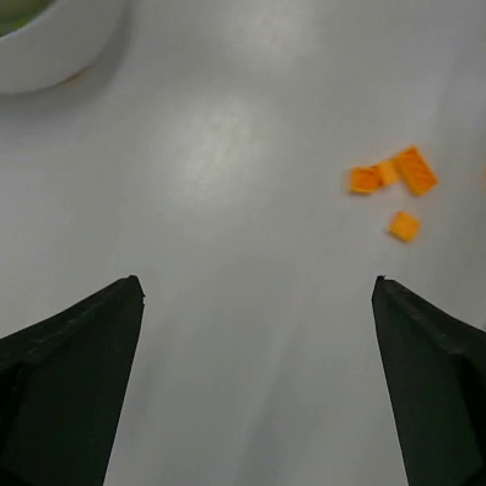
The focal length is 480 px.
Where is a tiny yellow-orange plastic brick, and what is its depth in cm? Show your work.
Position in the image: (412, 166)
Edge pixels: (402, 152), (429, 191)
Apparent size = sqrt((429 - 402)^2 + (191 - 152)^2) = 47 px
Actual size: about 3.2 cm
Distance from the camera = focal length * actual size / apparent size = 480 * 3.2 / 47 = 32.7 cm
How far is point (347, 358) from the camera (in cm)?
32.3
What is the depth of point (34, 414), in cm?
8.5
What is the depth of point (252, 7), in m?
0.316
